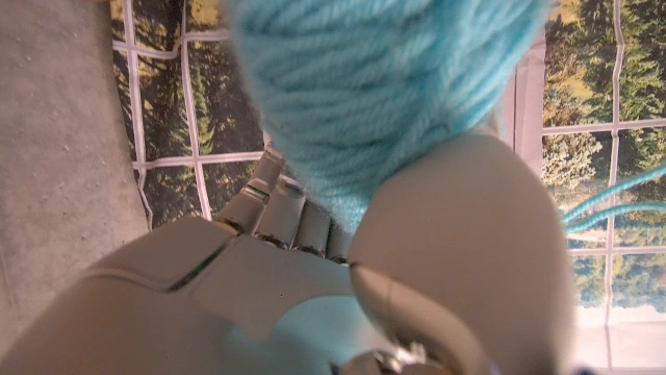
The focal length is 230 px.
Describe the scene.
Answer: A grey robotic hand with jointed fingers holds a bundle of light blue yarn close to the camera. Behind it is a printed backdrop showing trees through white window panes, with a plain grey surface on the left. Loose blue strands trail off on the right.
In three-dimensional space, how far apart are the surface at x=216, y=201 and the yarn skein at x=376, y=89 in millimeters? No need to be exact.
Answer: 455 mm.
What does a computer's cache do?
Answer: It keeps frequently used data close at hand so it can be accessed faster.
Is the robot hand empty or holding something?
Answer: The hand is holding a bundle of yarn.
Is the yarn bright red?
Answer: No, it's light blue.
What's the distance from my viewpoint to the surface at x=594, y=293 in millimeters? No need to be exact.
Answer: 413 mm.
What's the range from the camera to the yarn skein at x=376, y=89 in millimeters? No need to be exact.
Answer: 71 mm.
